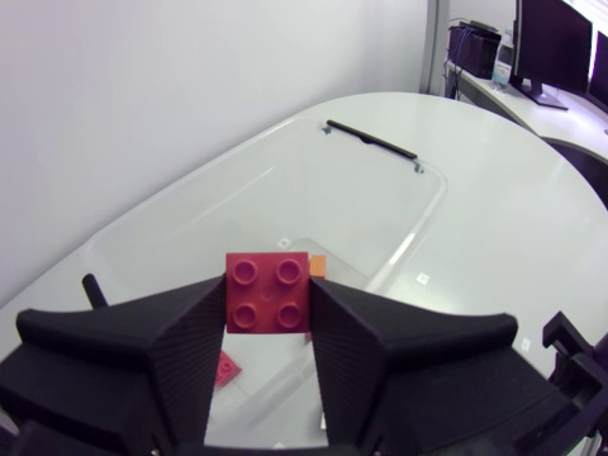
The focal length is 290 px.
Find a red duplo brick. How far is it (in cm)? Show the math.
Location: (267, 294)
Opposite edges: (267, 252), (267, 332)
Size in pixels = 332 − 252 = 80 px
True size ≈ 2.9 cm
Depth = focal length × true size ÷ size in pixels = 290 × 2.9 ÷ 80 = 10.5 cm
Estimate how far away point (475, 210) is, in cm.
41.2
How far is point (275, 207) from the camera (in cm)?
47.2
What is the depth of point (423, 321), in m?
0.051
